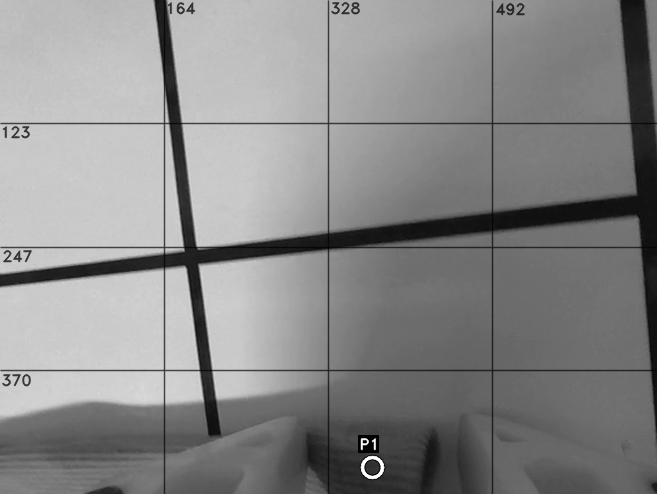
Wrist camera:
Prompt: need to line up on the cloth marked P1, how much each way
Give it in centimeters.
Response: left 0.2, then down 0.2

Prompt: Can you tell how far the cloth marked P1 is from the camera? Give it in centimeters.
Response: 8.9

